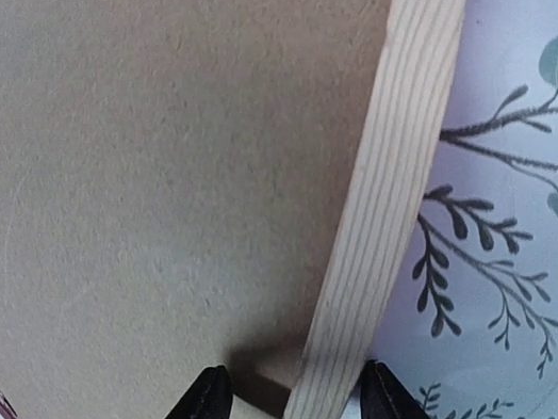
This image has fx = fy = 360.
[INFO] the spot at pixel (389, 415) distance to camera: 7 cm.
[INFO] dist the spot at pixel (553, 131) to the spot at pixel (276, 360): 10 cm.
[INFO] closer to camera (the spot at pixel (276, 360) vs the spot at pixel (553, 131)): The spot at pixel (553, 131).
